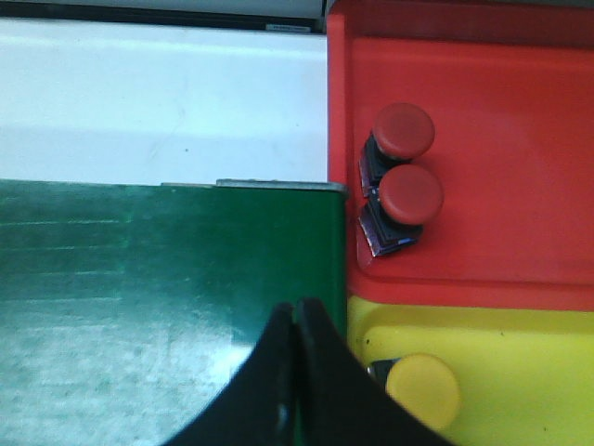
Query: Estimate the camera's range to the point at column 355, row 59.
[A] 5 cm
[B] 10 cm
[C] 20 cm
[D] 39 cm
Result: D
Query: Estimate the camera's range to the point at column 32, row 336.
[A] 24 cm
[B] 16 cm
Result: A
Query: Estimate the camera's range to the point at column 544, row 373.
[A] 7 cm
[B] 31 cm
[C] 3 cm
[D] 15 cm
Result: B
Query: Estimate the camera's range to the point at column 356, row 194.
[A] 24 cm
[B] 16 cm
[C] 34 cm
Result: C
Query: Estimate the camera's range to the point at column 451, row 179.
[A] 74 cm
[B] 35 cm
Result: B
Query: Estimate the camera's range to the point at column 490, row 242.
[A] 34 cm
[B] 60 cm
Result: A
